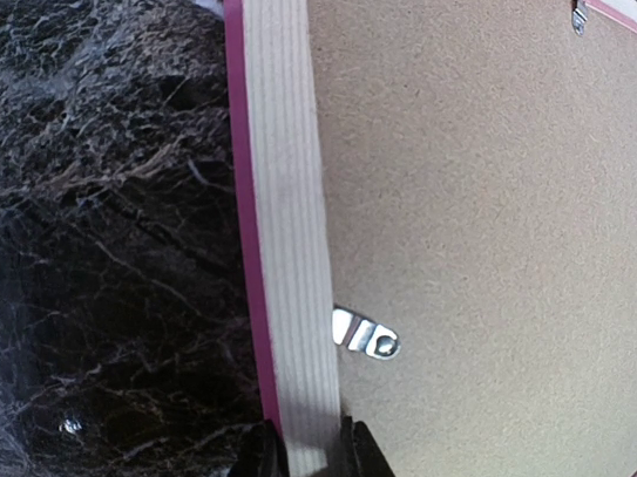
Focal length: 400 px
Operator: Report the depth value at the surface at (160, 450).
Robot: approximately 91 mm
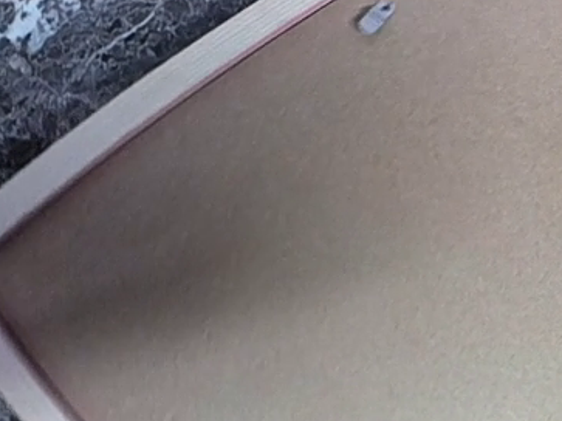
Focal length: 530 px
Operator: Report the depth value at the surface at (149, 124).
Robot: approximately 195 mm
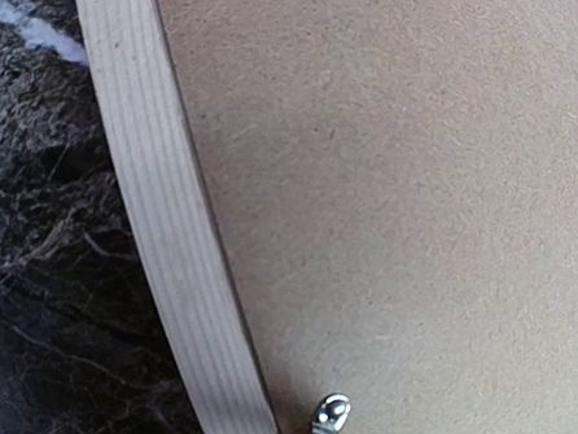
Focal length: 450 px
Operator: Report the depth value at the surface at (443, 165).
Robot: approximately 114 mm
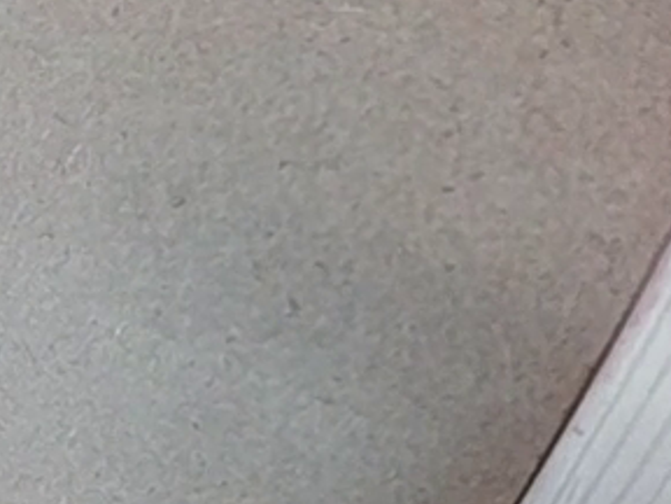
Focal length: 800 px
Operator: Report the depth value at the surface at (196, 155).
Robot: approximately 92 mm
